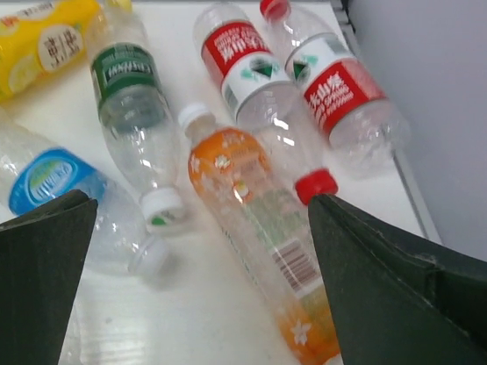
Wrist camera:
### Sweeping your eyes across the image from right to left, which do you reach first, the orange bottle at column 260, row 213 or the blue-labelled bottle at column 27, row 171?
the orange bottle

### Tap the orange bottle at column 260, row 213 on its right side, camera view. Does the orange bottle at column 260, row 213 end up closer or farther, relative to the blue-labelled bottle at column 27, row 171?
closer

